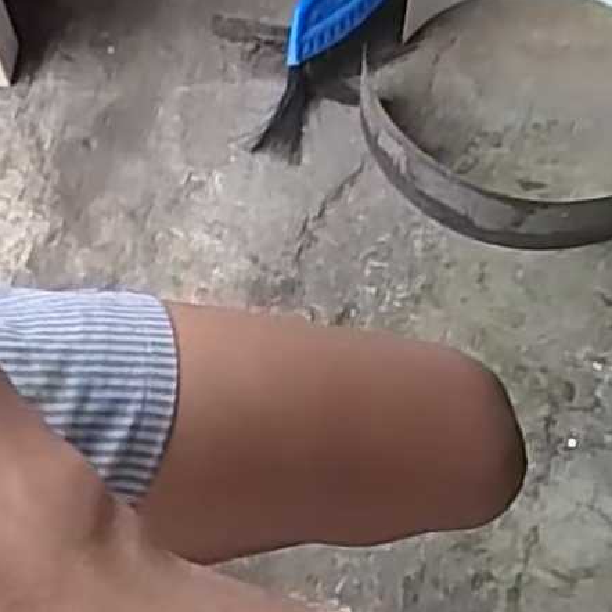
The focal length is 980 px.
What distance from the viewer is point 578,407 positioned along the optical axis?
1064 millimetres

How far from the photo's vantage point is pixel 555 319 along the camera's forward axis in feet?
3.67

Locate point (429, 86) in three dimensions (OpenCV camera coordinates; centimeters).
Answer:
(16.3, -28.9, 128.8)

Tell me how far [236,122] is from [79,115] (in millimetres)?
204

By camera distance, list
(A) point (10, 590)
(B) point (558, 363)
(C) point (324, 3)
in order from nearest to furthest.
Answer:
(A) point (10, 590), (B) point (558, 363), (C) point (324, 3)

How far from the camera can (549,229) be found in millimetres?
1117

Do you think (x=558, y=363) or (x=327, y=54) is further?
(x=327, y=54)

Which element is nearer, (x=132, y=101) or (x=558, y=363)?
(x=558, y=363)

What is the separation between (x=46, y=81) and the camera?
4.248ft

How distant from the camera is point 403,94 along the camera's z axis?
1.29 metres

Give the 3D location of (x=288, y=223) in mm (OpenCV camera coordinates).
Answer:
(-21, -100, 1190)

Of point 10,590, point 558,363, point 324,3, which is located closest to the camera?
point 10,590

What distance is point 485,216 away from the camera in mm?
1115

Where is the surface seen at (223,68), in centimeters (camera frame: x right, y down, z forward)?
(-11.1, -31.9, 132.2)

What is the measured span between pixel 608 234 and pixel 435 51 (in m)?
0.35

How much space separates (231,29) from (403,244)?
1.245 feet

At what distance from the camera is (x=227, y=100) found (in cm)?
128.5

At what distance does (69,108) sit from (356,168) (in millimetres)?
380

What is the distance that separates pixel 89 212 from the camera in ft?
3.96

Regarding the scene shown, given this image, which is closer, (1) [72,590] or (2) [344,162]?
(1) [72,590]

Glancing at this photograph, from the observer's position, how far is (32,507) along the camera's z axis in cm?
17.4

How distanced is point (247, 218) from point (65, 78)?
334mm

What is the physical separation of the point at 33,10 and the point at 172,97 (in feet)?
1.05
